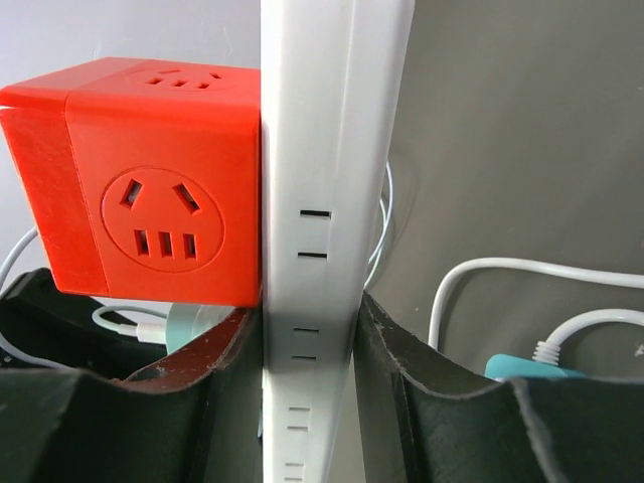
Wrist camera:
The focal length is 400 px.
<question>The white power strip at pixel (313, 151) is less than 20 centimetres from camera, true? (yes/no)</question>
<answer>Yes.</answer>
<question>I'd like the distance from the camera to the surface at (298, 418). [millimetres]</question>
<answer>140 millimetres.</answer>
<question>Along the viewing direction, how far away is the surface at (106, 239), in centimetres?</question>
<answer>10.8 centimetres.</answer>
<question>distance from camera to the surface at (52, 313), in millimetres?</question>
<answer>204 millimetres.</answer>
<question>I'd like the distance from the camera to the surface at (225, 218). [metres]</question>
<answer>0.106 metres.</answer>
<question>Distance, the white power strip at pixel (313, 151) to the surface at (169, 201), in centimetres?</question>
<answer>4.0 centimetres.</answer>
